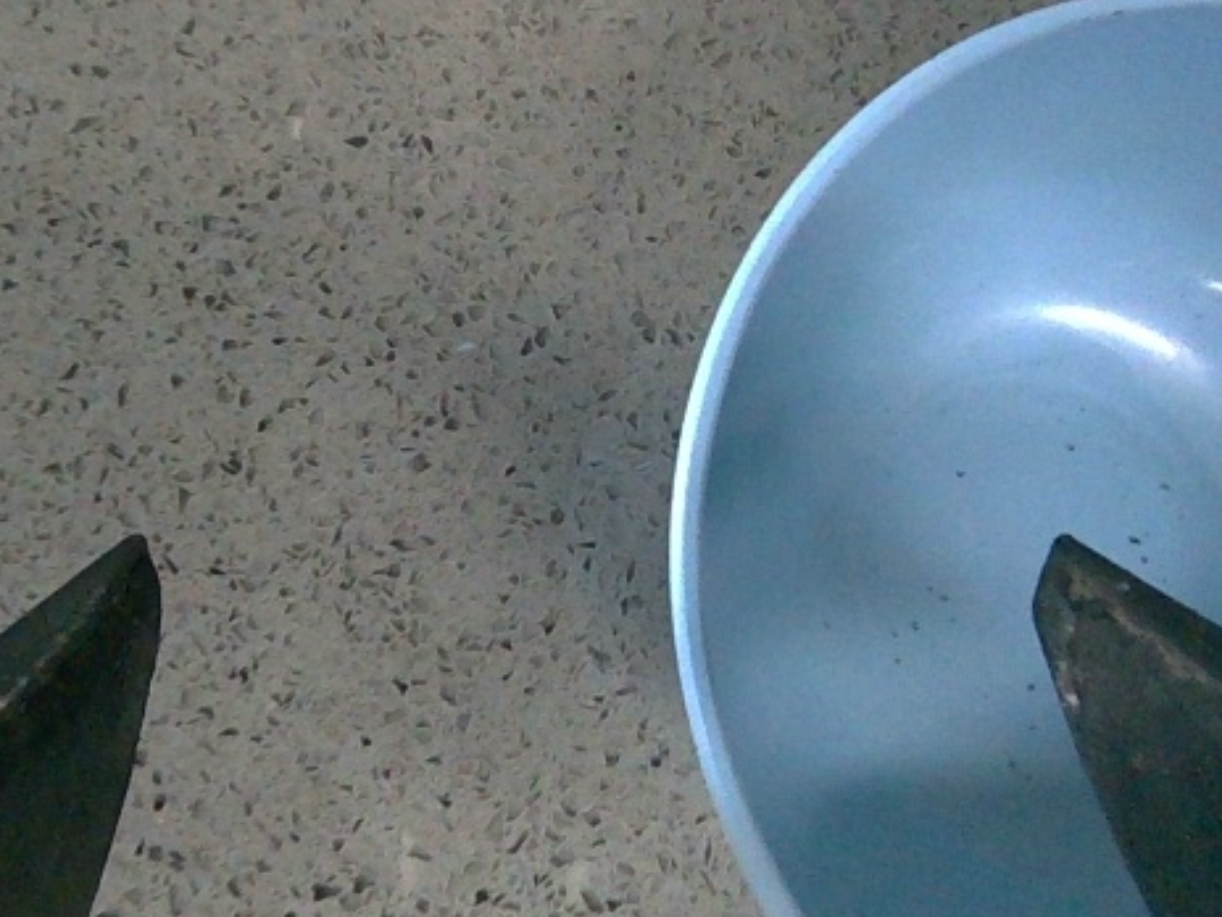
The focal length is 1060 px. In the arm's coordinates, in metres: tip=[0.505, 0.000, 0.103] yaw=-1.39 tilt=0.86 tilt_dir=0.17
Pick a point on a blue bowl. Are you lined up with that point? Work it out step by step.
Blue bowl: pixel (1031, 312)
Going straight down, the gripper lands at: (533, 626)
Gap right in the image ≈ 0.077 m
Gap up in the image ≈ 0.049 m
Image right, in the arm's axes = (cos(yaw), sin(yaw)) = (cos(-1.39), sin(-1.39)) = (0.180, -0.984)
Image up, in the arm's axes = (-sin(yaw), cos(yaw)) = (0.984, 0.180)
Move = gap right * image right + gap up * image up = 0.077 * (0.180, -0.984) + 0.049 * (0.984, 0.180) = (0.062, -0.067) m
New position = tip + move = (0.505, 0.000) + (0.062, -0.067) = (0.567, -0.067) m
Length of the move = sqrt(0.062^2 + (-0.067)^2) = 0.091 m
Lined up (within 0.02 m)? 0.091 >= 0.02, so no
